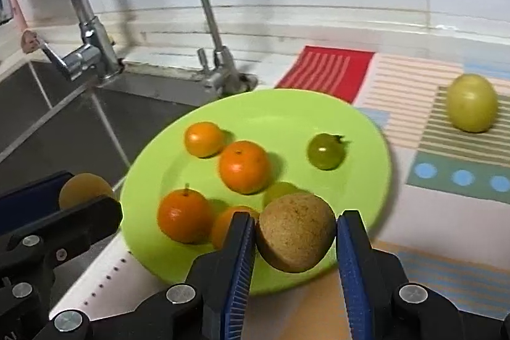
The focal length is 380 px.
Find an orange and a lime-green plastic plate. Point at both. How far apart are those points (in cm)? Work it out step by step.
Orange: pixel (243, 164), depth ≈ 28.0 cm
Lime-green plastic plate: pixel (281, 122), depth ≈ 35.5 cm
Gap in the image plane ≈ 4.0 cm
Depth gap = 35.5 - 28.0 = 7.5 cm
Straight-line distance = sqrt(gap in the image plane^2 + depth gap^2) = sqrt(4.0^2 + 7.5^2) = 8.5 cm
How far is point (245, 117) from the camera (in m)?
0.36
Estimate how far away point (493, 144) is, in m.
0.29
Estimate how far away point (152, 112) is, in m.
0.47
